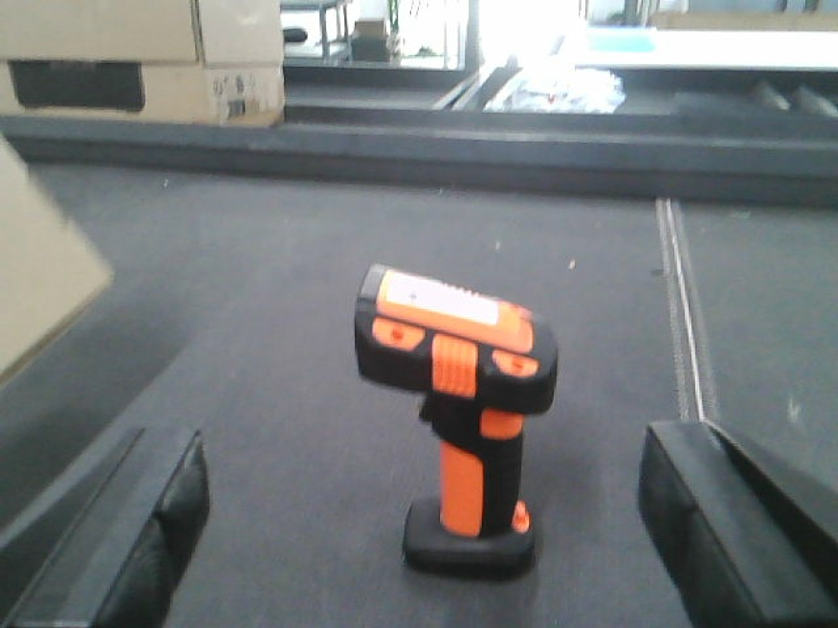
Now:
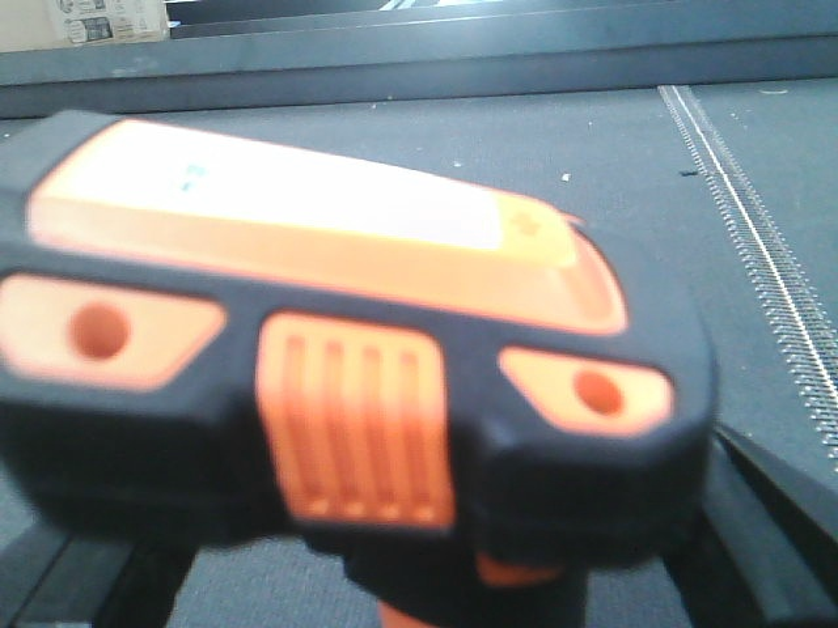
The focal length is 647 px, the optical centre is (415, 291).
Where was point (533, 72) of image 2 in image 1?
[562, 179]
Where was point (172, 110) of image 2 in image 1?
[291, 177]
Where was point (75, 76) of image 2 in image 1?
[224, 145]
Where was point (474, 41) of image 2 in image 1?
[520, 152]
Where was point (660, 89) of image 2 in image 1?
[657, 201]
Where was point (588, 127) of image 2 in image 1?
[595, 228]
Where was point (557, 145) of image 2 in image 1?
[570, 239]
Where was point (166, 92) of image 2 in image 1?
[289, 163]
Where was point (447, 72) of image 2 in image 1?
[498, 172]
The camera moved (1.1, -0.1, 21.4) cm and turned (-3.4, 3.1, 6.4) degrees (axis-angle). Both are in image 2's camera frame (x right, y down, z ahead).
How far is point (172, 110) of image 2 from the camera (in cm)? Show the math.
Match in image 1: (291, 177)
Lens distortion: small
With the camera's turn undone = (291, 177) rotated by (3.4, -3.1, -6.4) degrees = (238, 152)
Parallax in x = 238 - 172 = 66 px
Pixels from centre = 238 - 415 = -177 px
Depth = (focal length × move right - pixels from centre × move ahead) / parallax = (647 × 1.1 - (-177) × 21.4) / 66 = (711.7 - (-3787.8)) / 66 = 4499.5 / 66 = 68.2 cm
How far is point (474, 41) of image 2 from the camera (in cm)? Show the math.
Match in image 1: (520, 152)
Lens distortion: small
With the camera's turn undone = (520, 152) rotated by (3.4, -3.1, -6.4) degrees = (467, 103)
Parallax in y = 103 - 41 = 62 px
Pixels from centre = 103 - 291 = -188 px
Depth = (focal length × move down - pixels from centre × move ahead) / parallax = (647 × (-0.1) - (-188) × 21.4) / 62 = (-64.7 - (-4023.2)) / 62 = 3958.5 / 62 = 63.8 cm
